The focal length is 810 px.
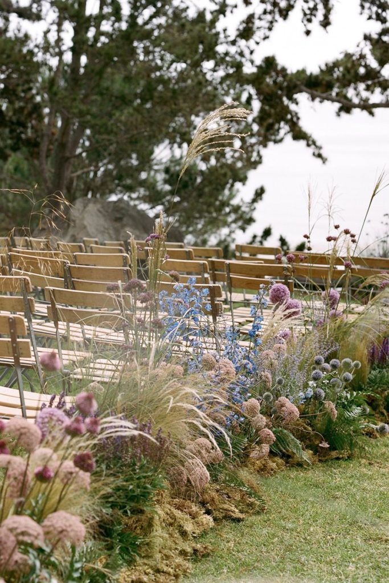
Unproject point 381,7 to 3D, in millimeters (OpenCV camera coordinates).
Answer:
(2720, -4121, 11758)

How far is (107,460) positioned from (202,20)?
1317cm

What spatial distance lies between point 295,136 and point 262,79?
2.08 m

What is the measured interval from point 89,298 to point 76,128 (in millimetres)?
14003

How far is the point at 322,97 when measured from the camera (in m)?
12.6

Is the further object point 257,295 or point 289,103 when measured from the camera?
point 289,103

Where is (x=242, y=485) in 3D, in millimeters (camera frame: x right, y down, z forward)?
(209, 848, 3543)

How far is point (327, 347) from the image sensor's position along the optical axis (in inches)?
190

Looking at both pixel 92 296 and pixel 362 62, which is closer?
pixel 92 296

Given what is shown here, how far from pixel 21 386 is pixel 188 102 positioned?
492 inches

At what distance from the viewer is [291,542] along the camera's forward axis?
3.16 metres

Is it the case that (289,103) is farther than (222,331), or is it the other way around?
(289,103)

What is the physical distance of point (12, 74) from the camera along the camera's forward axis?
50.0 feet

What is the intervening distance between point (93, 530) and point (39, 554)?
52cm

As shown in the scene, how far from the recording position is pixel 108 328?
464cm

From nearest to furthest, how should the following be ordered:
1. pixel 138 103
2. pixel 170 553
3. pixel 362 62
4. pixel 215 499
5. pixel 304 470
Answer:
pixel 170 553, pixel 215 499, pixel 304 470, pixel 362 62, pixel 138 103

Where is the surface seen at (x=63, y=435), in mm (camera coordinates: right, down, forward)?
(-376, 413, 2324)

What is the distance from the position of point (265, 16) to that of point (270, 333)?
9.50 metres

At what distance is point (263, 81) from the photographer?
41.9ft

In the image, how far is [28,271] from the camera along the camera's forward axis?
5539 millimetres

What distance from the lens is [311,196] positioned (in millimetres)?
5156

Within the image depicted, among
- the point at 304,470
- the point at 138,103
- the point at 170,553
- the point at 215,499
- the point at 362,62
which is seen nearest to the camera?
the point at 170,553

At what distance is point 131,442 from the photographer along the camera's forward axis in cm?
296
